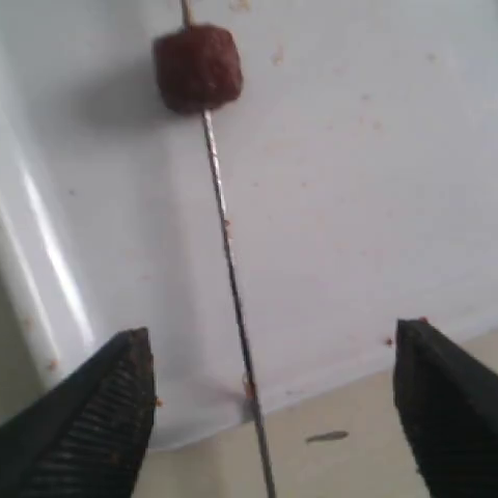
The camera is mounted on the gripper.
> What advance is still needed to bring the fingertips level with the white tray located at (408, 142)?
6.4 cm
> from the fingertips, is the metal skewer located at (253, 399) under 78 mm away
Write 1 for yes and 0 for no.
1
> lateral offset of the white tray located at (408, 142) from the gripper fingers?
4.5 cm to the right
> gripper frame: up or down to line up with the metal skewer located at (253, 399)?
down
